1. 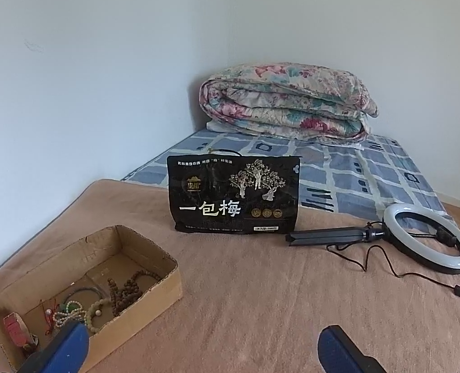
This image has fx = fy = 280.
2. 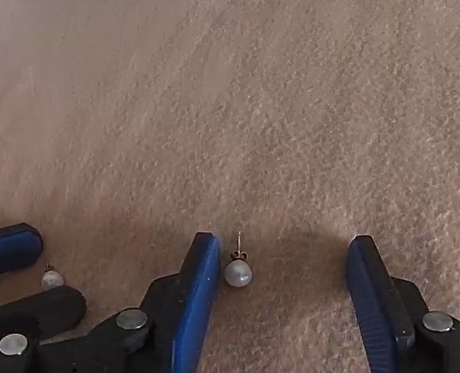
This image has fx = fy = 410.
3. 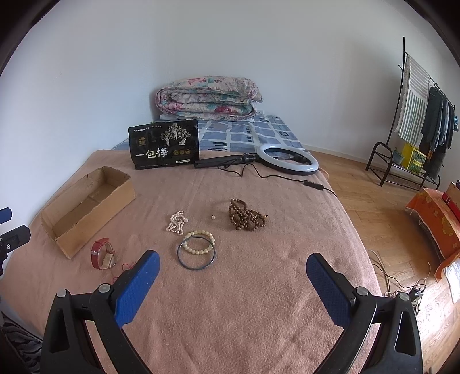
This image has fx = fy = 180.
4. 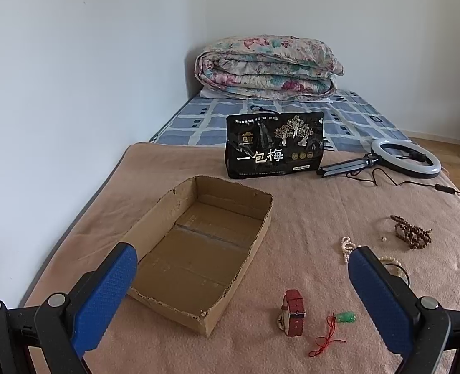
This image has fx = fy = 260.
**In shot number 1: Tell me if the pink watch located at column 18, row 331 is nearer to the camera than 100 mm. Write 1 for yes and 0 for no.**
0

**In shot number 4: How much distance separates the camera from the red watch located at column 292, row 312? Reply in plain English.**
Along the camera's viewing axis, the red watch located at column 292, row 312 is 269 mm out.

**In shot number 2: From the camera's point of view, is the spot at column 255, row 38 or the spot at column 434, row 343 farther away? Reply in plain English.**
Comparing the spot at column 255, row 38 and the spot at column 434, row 343, the more distant object is the spot at column 255, row 38.

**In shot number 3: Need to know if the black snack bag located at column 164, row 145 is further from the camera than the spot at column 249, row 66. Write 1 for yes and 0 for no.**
0

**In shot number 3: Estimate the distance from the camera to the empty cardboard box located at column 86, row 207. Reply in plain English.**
The empty cardboard box located at column 86, row 207 lies at roughly 367 mm from the camera.

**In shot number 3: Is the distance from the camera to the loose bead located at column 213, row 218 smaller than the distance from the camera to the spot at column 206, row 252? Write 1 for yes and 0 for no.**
0

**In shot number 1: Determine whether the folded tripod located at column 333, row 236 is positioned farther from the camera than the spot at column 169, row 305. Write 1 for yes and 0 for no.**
1

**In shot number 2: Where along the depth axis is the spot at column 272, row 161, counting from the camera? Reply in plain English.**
Relative to the camera, the spot at column 272, row 161 sits at a depth of 144 mm.

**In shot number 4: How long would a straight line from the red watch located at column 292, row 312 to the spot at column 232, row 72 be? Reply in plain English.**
The straight-line distance between the red watch located at column 292, row 312 and the spot at column 232, row 72 is 1142 mm.

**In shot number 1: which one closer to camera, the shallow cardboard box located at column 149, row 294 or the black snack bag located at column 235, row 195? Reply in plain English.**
Of the shallow cardboard box located at column 149, row 294 and the black snack bag located at column 235, row 195, the one in front from the camera's view is the shallow cardboard box.

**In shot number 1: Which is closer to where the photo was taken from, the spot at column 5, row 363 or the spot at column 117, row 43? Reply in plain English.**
Between the spot at column 117, row 43 and the spot at column 5, row 363, the nearer to the camera turns out to be the spot at column 5, row 363.

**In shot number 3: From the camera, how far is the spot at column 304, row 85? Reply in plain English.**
The range from the camera to the spot at column 304, row 85 is 1319 mm.

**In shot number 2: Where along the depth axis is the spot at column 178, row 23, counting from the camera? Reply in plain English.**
Seen from the camera, the spot at column 178, row 23 lies at a depth of 192 mm.

